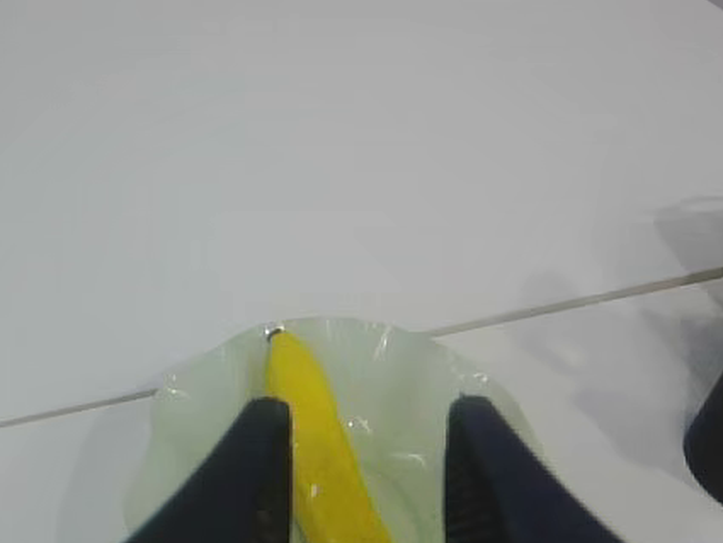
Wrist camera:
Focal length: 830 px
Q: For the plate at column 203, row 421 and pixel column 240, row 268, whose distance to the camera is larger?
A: pixel column 240, row 268
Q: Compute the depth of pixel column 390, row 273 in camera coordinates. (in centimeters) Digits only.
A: 63.1
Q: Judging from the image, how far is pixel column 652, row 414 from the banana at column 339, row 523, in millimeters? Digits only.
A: 253
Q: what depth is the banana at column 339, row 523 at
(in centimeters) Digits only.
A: 42.3
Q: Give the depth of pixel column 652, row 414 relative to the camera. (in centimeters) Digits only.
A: 56.7
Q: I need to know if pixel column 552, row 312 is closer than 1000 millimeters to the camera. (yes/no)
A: yes
